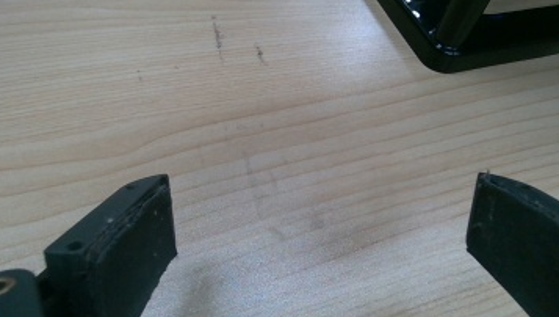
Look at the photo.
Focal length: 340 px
Give the depth of the surface at (x=367, y=88) relative to the camera. Answer in cm.
roughly 17.7 cm

Give the depth of the surface at (x=146, y=206) relative to the camera. Answer in cm.
roughly 7.7 cm

Give the depth of the surface at (x=18, y=247) relative to the camera. Answer in cm.
roughly 12.4 cm

Give the depth of the surface at (x=431, y=153) relative to the camera. Answer in cm.
roughly 15.6 cm

